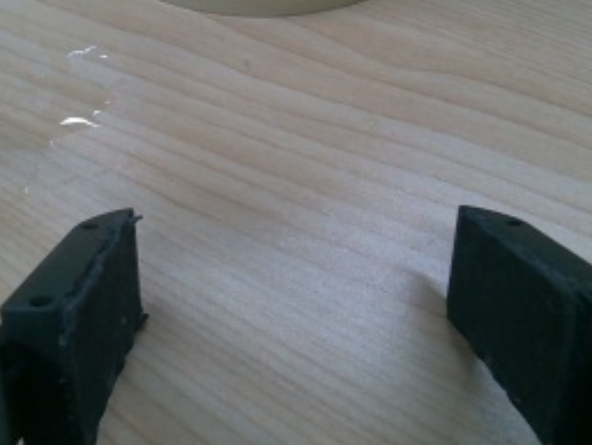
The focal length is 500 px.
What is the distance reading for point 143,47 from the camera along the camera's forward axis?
140 millimetres

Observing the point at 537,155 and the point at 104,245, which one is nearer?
the point at 104,245

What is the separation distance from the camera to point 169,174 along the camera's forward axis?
12.1cm

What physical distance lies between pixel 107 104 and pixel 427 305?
9.4cm

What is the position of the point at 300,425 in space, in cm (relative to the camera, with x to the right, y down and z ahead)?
(0.1, 3.8, 9.7)

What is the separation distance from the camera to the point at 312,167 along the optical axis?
0.125 meters

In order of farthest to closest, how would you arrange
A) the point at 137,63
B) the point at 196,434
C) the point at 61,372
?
the point at 137,63 → the point at 196,434 → the point at 61,372

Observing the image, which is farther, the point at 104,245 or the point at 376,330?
the point at 376,330

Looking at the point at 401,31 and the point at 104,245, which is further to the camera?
the point at 401,31

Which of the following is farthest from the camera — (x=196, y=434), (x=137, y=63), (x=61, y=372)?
(x=137, y=63)

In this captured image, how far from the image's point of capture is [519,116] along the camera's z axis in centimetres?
13.8

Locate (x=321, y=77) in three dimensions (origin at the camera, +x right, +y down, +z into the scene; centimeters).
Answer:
(0.7, -4.1, 13.9)

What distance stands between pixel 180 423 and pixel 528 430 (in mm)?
67

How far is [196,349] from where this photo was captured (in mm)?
102

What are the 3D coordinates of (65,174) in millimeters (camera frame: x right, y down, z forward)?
(-57, -12, 118)

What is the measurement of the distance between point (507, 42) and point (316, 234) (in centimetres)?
8.7

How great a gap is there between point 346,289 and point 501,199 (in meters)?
0.045

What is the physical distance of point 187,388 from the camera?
0.321 ft

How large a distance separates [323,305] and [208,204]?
36 millimetres

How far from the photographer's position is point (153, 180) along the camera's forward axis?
0.120 m

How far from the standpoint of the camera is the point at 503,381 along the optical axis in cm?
8.2

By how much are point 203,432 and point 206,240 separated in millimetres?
40

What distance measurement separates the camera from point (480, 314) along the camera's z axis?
0.087 metres
